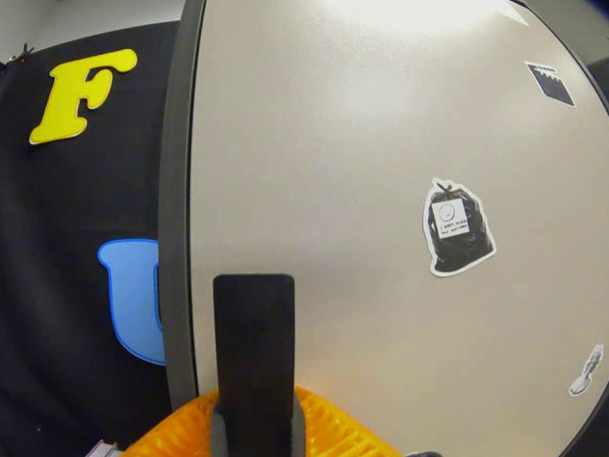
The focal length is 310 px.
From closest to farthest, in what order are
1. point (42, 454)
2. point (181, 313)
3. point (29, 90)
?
point (181, 313)
point (42, 454)
point (29, 90)

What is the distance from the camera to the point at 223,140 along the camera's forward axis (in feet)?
0.48

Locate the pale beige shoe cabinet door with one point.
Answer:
(406, 215)

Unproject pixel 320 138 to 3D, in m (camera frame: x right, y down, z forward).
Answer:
(0.009, -0.053, 0.154)

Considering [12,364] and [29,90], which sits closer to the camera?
[12,364]

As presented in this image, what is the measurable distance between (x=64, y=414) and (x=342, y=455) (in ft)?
2.52

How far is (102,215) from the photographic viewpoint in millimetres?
533

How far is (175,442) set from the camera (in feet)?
0.25

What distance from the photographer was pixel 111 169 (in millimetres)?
545

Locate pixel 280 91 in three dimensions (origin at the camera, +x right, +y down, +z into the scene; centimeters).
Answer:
(-1.0, -8.4, 15.4)

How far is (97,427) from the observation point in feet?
1.45

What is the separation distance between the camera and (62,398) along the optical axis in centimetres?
44.5

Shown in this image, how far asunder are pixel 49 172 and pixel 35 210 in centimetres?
10.1

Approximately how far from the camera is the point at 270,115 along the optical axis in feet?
0.50

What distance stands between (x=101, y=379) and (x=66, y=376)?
9.2 centimetres

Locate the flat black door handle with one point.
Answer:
(254, 359)

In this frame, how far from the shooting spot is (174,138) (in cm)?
14.0

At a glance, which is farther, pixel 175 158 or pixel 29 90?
pixel 29 90

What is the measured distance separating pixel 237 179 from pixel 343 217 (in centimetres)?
5.5
